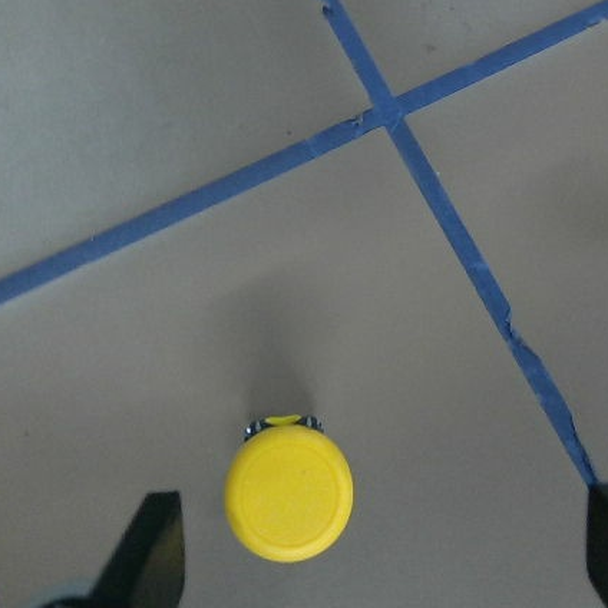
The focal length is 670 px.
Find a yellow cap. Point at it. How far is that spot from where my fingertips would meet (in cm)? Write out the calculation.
Where the fingertips would meet: at (380, 504), depth ≈ 16.0 cm
Yellow cap: at (288, 479), depth ≈ 19.9 cm
Forward = object depth - fingertip depth = 19.9 - 16.0 = 3.9 cm
Right of the fingertips ≈ -2.4 cm
Down from the fingertips ≈ 0.7 cm
Total distance = √(forward² + right² + down²) = √(3.9² + (-2.4)² + 0.7²) = 4.6 cm
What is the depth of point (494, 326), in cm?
29.1
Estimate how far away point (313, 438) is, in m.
0.20
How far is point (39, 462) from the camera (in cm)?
26.7
